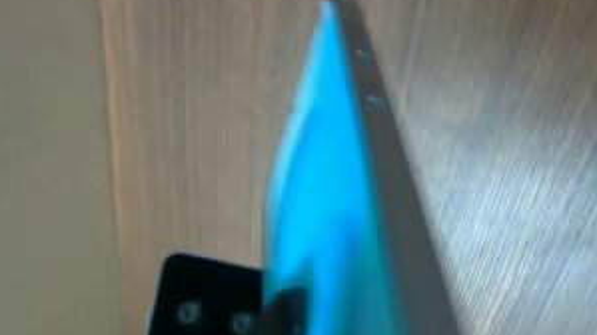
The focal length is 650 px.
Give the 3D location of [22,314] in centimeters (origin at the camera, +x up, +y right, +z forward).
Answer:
(-14.4, -27.0, 62.5)

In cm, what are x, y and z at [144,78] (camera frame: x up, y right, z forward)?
(7.2, -12.7, 54.7)

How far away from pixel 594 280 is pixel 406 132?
13.5cm

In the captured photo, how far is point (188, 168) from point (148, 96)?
6.8 cm

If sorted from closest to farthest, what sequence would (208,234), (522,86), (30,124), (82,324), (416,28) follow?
(522,86) < (416,28) < (30,124) < (208,234) < (82,324)

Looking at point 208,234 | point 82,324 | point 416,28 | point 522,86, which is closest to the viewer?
point 522,86

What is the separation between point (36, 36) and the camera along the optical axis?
1.671 feet

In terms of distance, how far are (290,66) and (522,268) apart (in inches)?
7.66

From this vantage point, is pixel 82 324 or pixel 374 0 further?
pixel 82 324

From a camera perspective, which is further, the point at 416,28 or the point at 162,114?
the point at 162,114

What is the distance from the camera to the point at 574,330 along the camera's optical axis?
0.365 meters

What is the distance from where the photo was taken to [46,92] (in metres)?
0.539

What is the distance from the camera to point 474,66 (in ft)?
1.141

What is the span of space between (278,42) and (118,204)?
0.308 metres

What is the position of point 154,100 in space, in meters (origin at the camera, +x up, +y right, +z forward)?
(0.054, -0.119, 0.549)

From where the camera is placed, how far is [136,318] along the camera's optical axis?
2.439 ft

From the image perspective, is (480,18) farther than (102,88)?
No

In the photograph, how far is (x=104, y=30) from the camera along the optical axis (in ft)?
1.825

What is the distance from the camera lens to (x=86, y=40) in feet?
1.802

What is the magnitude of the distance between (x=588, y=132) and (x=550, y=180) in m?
0.034

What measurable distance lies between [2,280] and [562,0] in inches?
20.22

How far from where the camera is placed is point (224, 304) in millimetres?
220

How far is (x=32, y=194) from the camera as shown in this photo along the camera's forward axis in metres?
0.571
